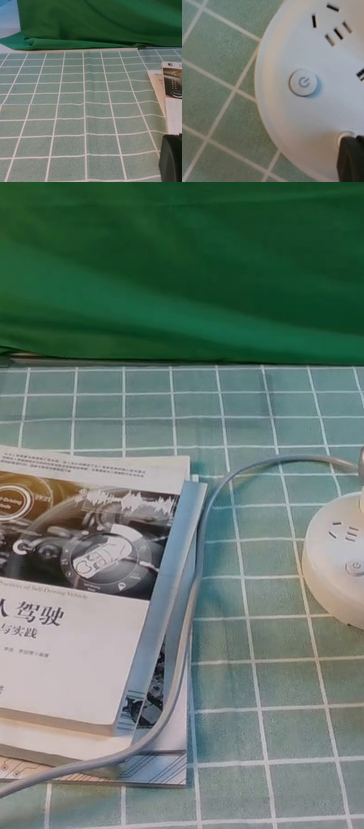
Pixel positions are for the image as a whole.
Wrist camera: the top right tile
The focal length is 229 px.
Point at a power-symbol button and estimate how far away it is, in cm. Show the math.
Position in the image: (304, 82)
Endpoints: (293, 92), (313, 73)
Apparent size = √((313 − 293)² + (92 − 73)²) = 28 px
Real size ≈ 1.4 cm
Depth = focal length × real size / apparent size = 229 × 1.4 / 28 = 11.4 cm
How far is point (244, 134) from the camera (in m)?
0.15
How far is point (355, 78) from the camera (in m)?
0.12
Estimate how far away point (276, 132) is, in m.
0.12
